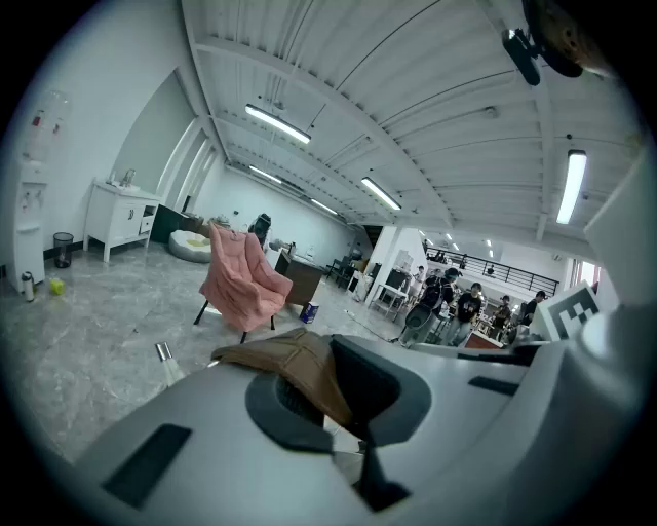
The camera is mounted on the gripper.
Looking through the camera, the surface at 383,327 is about 2937 mm away.
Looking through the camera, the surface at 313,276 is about 1927 mm away.
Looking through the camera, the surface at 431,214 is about 3271 mm away.
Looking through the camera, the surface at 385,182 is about 3003 mm away.
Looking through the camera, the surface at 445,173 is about 1885 mm away.
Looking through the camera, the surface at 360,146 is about 2250 mm away.
